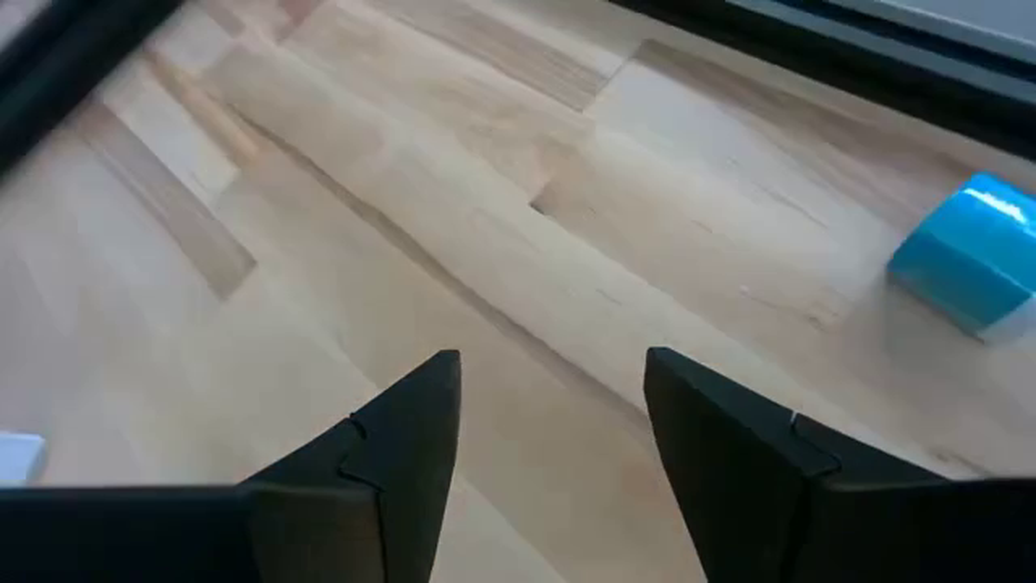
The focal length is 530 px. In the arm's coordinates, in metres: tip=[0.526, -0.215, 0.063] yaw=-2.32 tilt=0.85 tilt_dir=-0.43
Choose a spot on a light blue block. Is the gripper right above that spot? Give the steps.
Light blue block: at (970, 255)
Spot straight below the gripper: (615, 427)
Error right in the image ≈ 0.092 m
Error up in the image ≈ 0.031 m
Image right, in the arm's axes = (cos(yaw), sin(yaw)) = (cos(-2.32), sin(-2.32)) = (-0.681, -0.732)
Image up, in the arm's axes = (-sin(yaw), cos(yaw)) = (0.732, -0.681)
Move = error right · image right + error up · image up = 0.092 · (-0.681, -0.732) + 0.031 · (0.732, -0.681) = (-0.040, -0.088) m
Goal = tip + move = (0.526, -0.215) + (-0.040, -0.088) = (0.486, -0.303) m
Length of the move = √((-0.040)² + (-0.088)²) = 0.097 m
Lined up (within 0.02 m)? 0.097 ≥ 0.02, so no
